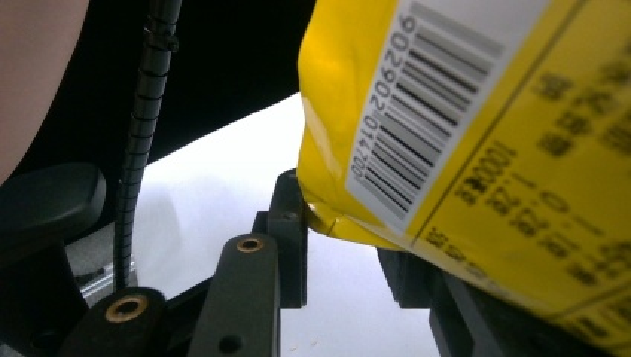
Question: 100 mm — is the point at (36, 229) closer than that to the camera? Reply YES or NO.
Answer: NO

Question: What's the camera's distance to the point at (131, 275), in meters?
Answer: 0.279 m

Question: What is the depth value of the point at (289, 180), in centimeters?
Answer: 10.2 cm

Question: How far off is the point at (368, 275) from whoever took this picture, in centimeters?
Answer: 22.9 cm

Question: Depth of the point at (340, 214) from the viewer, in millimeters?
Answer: 84 mm

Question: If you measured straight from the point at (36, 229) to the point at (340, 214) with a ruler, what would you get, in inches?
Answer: 9.8 in

